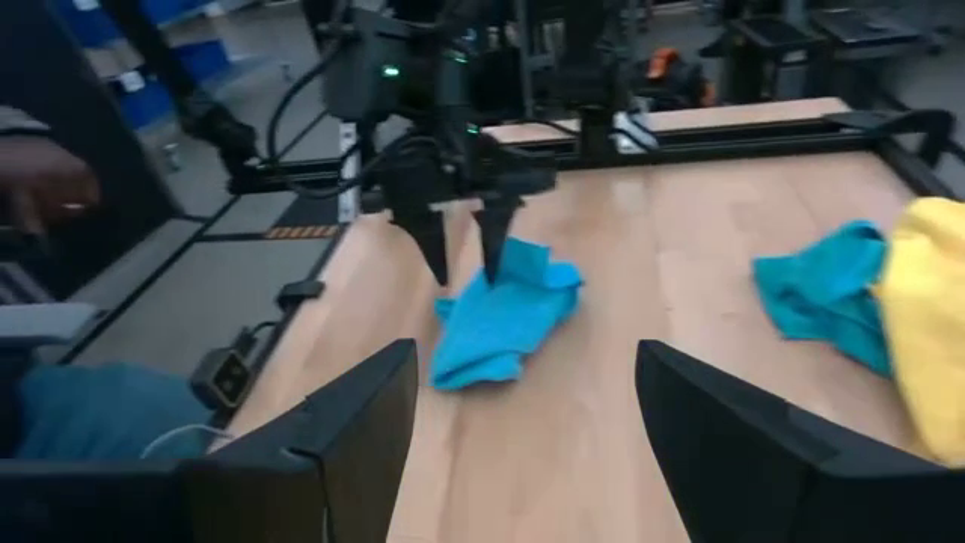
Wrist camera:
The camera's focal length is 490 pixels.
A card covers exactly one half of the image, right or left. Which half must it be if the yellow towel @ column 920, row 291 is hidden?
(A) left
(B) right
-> B
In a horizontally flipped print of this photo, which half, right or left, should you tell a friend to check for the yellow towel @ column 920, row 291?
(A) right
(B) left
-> B
